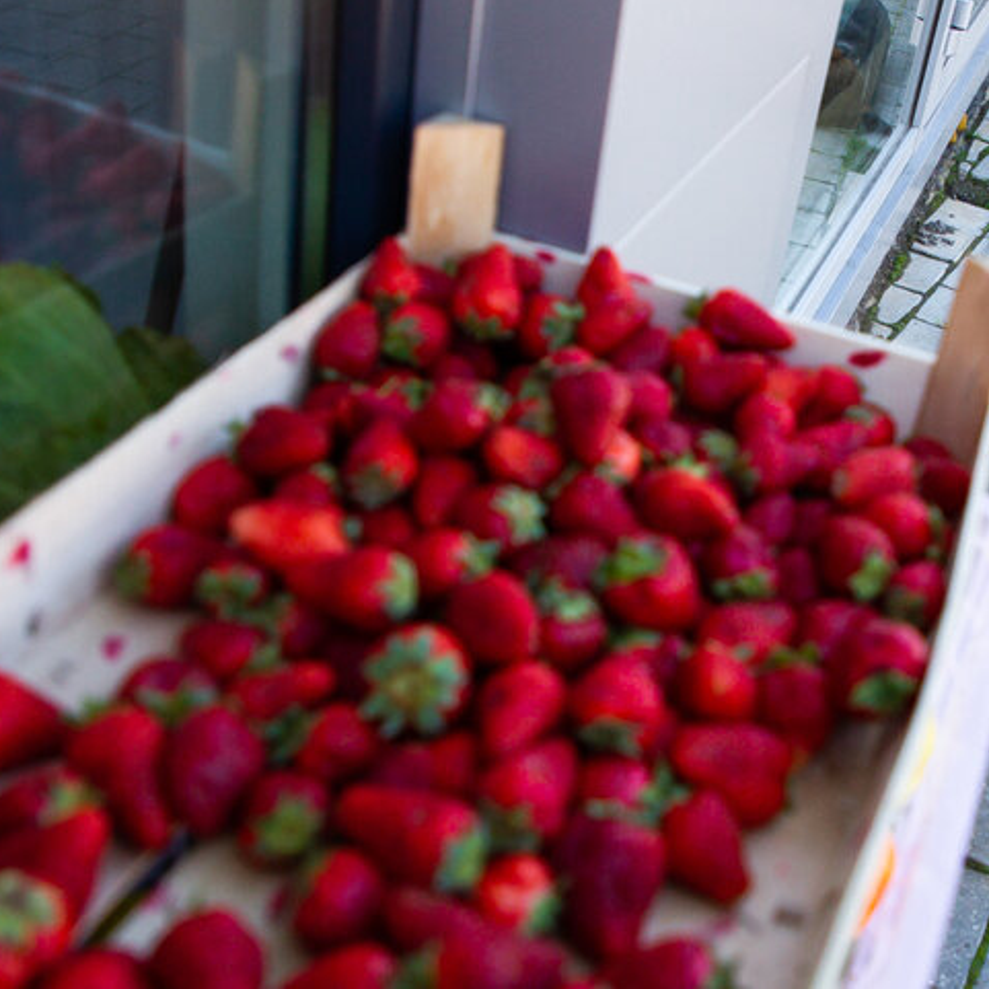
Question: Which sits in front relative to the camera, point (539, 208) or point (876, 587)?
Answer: Pretty sure it's point (876, 587).

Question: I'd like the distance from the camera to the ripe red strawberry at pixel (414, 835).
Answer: 65.6 centimeters or so.

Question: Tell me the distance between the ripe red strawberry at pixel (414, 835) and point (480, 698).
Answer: Approximately 5.2 centimeters.

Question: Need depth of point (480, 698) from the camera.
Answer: Roughly 68.4 centimeters from the viewpoint.

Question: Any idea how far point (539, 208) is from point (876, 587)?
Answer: Close to 22.6 centimeters.

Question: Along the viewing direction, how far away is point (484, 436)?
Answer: Looks like 72.9 centimeters.

